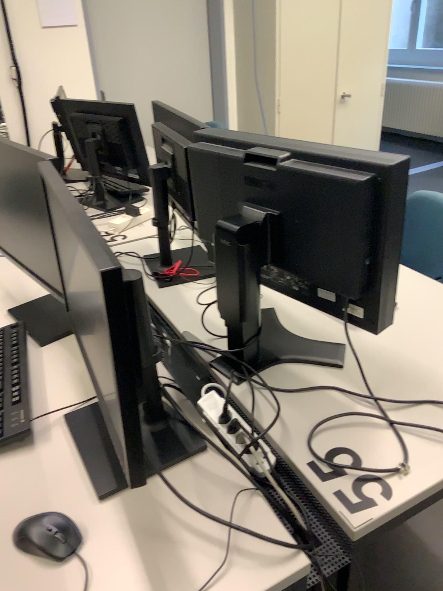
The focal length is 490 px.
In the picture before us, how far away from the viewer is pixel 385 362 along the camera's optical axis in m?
1.19

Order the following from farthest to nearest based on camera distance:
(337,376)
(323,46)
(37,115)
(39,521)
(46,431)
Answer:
(323,46)
(37,115)
(337,376)
(46,431)
(39,521)

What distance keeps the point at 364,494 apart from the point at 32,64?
3017 mm

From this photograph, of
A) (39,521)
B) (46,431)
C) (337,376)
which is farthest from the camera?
(337,376)

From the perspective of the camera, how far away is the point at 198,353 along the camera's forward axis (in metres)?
1.28

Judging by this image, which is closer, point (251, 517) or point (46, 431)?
point (251, 517)

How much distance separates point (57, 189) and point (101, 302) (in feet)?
1.14

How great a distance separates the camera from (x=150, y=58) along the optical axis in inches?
135

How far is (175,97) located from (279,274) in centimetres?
294

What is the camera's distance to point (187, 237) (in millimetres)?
1945

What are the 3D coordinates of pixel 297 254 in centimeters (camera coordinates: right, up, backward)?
(16, 7, -104)

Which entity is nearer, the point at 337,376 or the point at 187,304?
the point at 337,376

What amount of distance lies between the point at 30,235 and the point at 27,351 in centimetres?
32

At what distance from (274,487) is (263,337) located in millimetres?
392

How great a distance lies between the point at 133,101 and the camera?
3.47 metres

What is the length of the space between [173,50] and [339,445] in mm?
3274

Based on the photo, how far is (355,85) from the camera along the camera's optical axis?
3553 mm

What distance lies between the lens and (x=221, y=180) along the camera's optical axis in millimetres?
1132

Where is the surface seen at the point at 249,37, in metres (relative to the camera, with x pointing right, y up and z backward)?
(0.19, 1.71, -3.32)

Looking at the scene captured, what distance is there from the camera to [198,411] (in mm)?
1067

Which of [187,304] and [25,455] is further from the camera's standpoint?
[187,304]

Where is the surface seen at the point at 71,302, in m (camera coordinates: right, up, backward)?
(-0.30, -0.03, -1.00)

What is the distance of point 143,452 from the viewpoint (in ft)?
2.67
